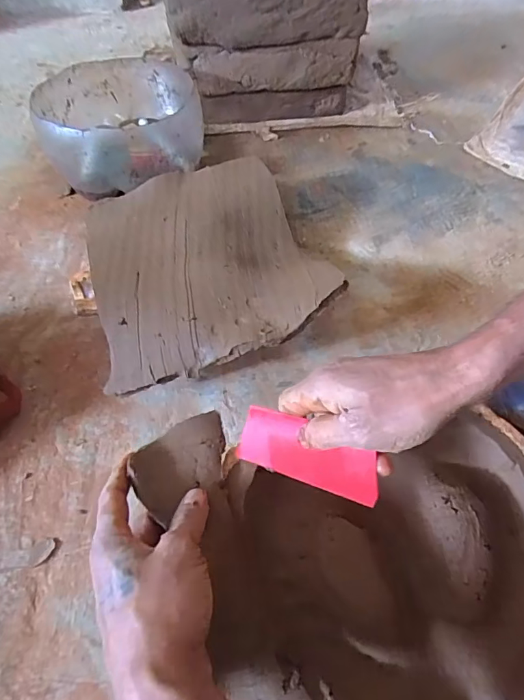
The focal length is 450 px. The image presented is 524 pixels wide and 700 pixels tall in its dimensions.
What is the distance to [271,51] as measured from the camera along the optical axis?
702 mm

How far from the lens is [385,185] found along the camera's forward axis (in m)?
0.704

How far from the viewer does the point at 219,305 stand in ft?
1.529

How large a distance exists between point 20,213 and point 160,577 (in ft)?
2.063

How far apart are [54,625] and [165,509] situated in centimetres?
14.7

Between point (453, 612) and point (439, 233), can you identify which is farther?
point (439, 233)

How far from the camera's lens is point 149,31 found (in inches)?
46.64

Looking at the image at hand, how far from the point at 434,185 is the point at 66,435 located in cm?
63.4

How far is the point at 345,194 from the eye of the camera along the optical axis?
0.692 meters

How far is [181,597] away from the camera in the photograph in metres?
0.245

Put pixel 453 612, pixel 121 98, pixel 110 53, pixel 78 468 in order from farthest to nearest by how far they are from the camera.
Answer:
pixel 110 53, pixel 121 98, pixel 78 468, pixel 453 612

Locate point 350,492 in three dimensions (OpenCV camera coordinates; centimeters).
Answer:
(6.4, 10.3, 32.2)

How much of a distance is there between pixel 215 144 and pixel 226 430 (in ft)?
1.846

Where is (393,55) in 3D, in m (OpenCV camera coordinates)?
(0.291, -0.651, 0.985)

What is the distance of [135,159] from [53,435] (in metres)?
0.377

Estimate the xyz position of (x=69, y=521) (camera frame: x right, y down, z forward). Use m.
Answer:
(-0.176, 0.156, 0.407)

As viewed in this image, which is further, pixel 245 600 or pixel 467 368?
pixel 245 600

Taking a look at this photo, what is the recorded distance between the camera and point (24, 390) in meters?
0.491

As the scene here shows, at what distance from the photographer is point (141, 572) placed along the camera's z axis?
252 millimetres

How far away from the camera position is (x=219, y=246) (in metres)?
0.532

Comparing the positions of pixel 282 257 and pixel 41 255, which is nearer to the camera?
pixel 282 257

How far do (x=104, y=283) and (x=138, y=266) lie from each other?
45 millimetres

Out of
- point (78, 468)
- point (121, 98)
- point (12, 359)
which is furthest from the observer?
point (121, 98)
